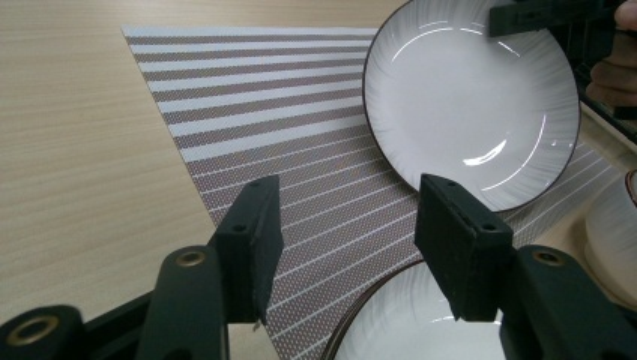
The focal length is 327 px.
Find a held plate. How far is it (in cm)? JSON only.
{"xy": [471, 105], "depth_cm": 27.6}
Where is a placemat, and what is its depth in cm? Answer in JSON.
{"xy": [248, 113], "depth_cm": 24.5}
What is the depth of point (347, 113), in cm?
28.6
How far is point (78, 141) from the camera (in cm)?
18.6
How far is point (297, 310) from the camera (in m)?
0.167
